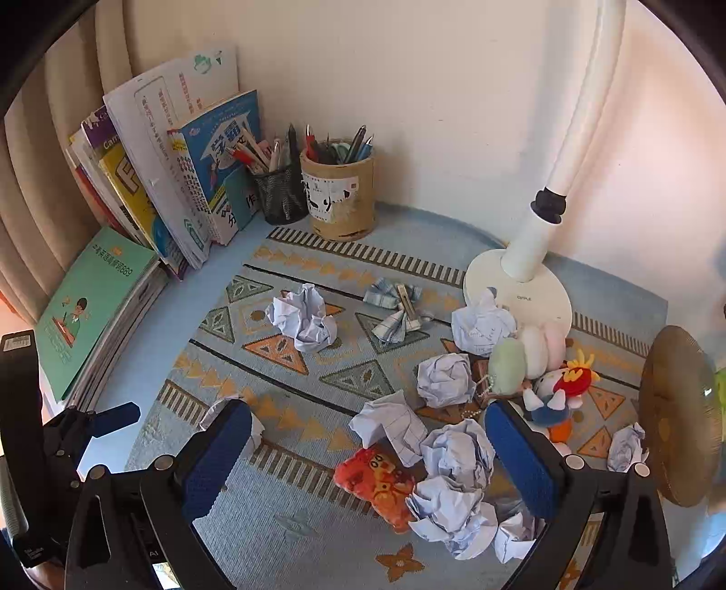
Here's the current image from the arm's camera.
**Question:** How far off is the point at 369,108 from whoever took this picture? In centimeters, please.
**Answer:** 28.4 cm

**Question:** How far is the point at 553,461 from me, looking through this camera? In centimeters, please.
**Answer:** 6.3 cm

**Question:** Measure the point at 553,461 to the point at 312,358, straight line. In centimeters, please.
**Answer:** 25.4 cm

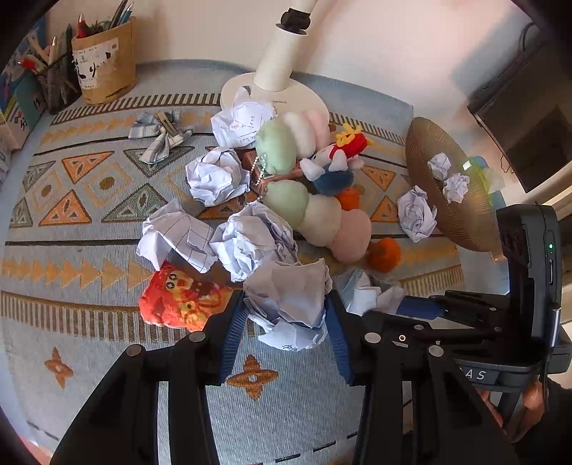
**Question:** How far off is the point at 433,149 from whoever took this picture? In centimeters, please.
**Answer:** 34.9 cm

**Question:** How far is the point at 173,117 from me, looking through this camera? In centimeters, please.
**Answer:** 20.3 cm

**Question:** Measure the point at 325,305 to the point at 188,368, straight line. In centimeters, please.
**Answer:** 7.3 cm

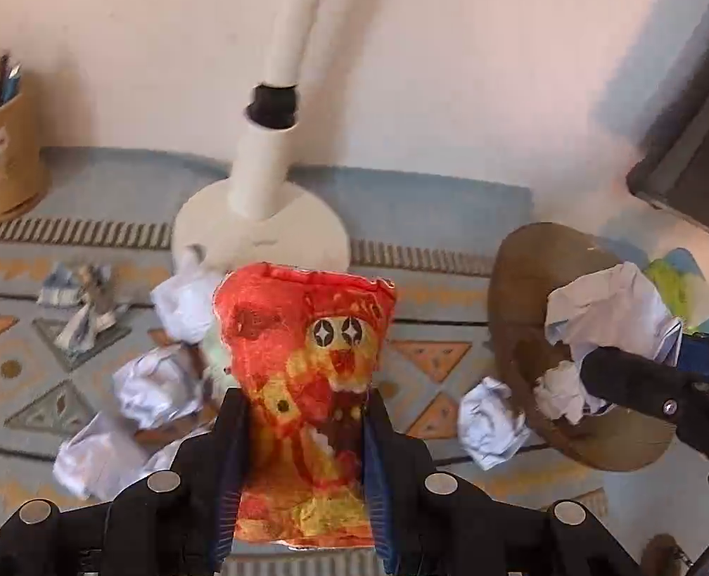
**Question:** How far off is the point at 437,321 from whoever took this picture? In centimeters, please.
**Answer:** 39.6 cm

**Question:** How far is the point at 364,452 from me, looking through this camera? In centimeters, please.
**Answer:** 10.2 cm

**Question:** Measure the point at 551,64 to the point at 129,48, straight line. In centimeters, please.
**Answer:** 39.0 cm

